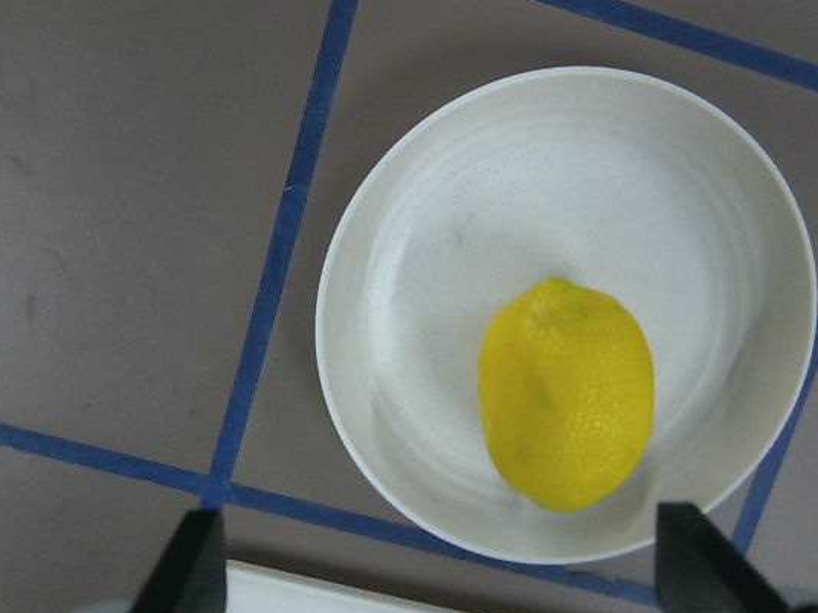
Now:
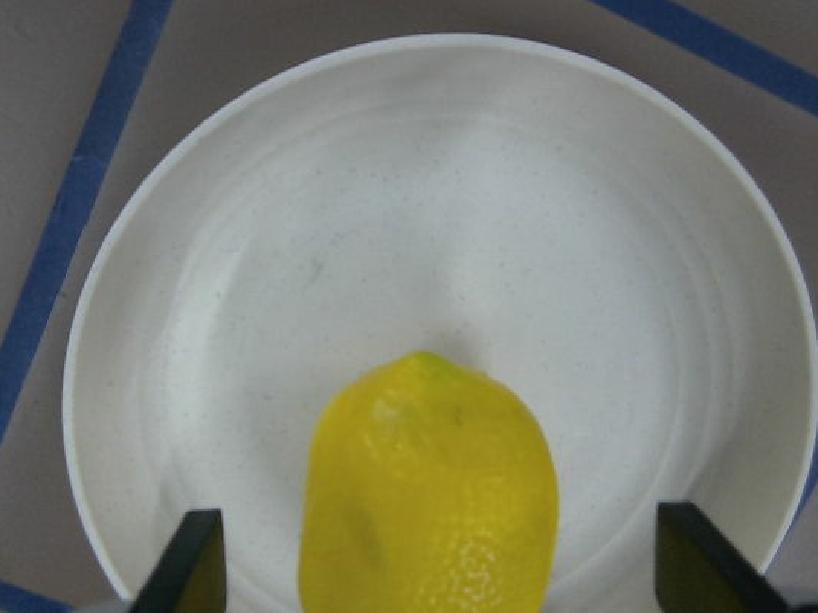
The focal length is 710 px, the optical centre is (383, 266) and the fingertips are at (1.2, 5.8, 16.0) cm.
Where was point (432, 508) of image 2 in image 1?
[578, 367]
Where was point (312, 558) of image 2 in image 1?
[502, 414]
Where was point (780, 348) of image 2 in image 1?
[786, 248]
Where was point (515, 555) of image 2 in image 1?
[633, 393]
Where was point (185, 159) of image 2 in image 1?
[377, 177]
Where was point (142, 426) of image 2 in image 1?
[357, 363]
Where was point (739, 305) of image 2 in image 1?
[753, 223]
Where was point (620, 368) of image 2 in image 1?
[676, 278]
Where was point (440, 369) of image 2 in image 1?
[565, 286]
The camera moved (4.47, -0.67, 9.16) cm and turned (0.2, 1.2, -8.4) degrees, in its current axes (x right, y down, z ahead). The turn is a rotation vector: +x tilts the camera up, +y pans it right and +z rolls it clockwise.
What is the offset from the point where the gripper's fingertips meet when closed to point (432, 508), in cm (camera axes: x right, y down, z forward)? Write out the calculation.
In image 1: (578, 367)
Lens distortion: small
Without the rotation = (578, 367) rotated by (-0.2, -1.2, 8.4) degrees = (545, 395)
Parallax in x = 545 - 432 = 113 px
Pixels from centre = 545 - 383 = 162 px
Depth = (focal length · move right - pixels from centre · move ahead) / parallax = (710 · 4.47 - 162 · 9.16) / 113 = (3173.7 - 1483.92) / 113 = 1689.78 / 113 = 15.0 cm
Right of the camera = (x - centre x) · depth / focal length = (432 - 383) · 15.0 / 710 = 1.0 cm
Down from the camera = (y - centre y) · depth / focal length = (508 - 266) · 15.0 / 710 = 5.1 cm
From the fingertips = (right, down, depth) - fingertips = (1.0, 5.1, 15.0) - (1.2, 5.8, 16.0) = (-0.2, -0.7, -1.0) cm
Between the fingers? yes
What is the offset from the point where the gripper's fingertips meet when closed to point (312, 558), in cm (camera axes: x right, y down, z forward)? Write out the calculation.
In image 1: (502, 414)
Lens distortion: small
Without the rotation = (502, 414) rotated by (-0.2, -1.2, 8.4) degrees = (464, 431)
Parallax in x = 464 - 312 = 152 px
Pixels from centre = 464 - 383 = 81 px
Depth = (focal length · move right - pixels from centre · move ahead) / parallax = (710 · 4.47 - 81 · 9.16) / 152 = (3173.7 - 741.96) / 152 = 2431.74 / 152 = 16.0 cm
Right of the camera = (x - centre x) · depth / focal length = (312 - 383) · 16.0 / 710 = -1.6 cm
Down from the camera = (y - centre y) · depth / focal length = (558 - 266) · 16.0 / 710 = 6.6 cm
From the fingertips = (right, down, depth) - fingertips = (-1.6, 6.6, 16.0) - (1.2, 5.8, 16.0) = (-2.8, 0.8, 0.0) cm
Between the fingers? maybe
